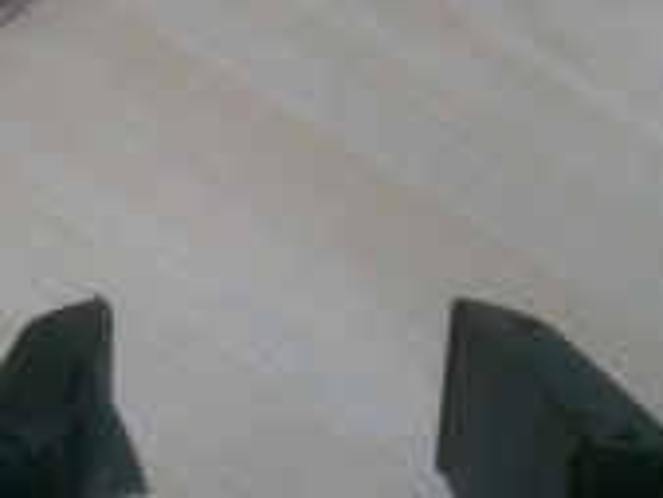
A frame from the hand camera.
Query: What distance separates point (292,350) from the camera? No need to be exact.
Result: ~17 centimeters
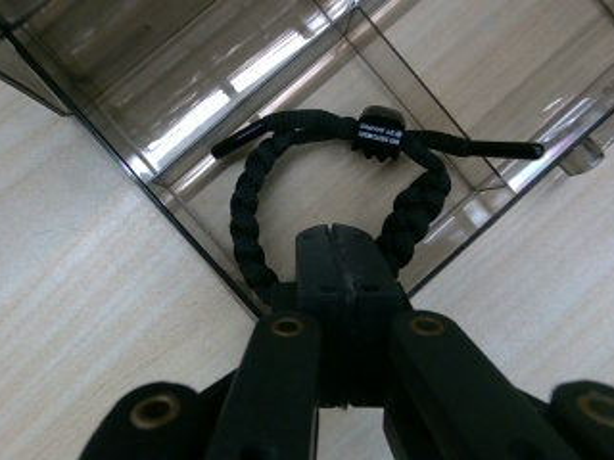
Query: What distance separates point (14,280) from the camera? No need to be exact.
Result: ~13 centimeters
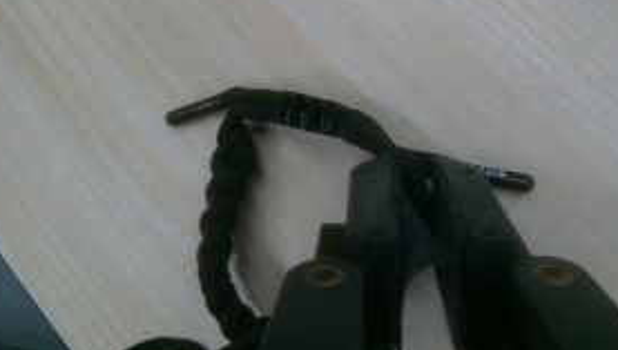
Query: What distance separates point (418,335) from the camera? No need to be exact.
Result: ~11 centimeters
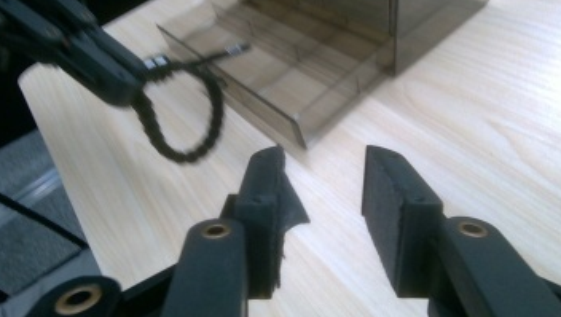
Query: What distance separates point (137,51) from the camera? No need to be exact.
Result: ~40 centimeters
